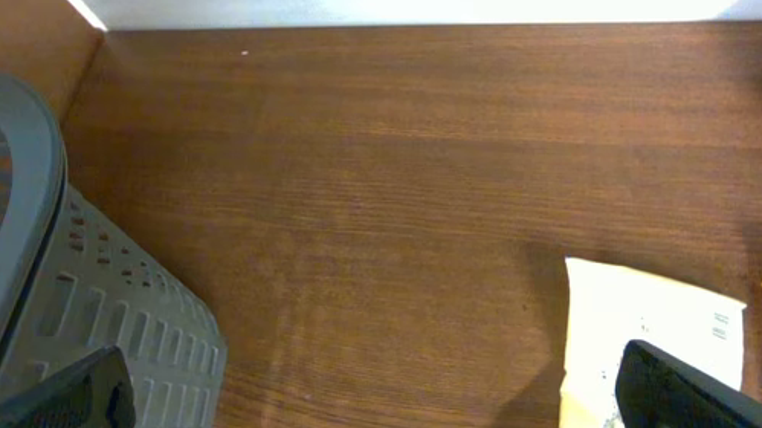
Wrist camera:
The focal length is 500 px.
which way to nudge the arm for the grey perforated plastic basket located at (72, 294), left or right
left
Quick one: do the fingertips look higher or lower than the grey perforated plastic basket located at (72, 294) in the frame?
lower
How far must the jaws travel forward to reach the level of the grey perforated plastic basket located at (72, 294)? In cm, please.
10.9
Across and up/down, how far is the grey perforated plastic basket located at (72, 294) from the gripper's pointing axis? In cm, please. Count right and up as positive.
[-13.7, -6.5]
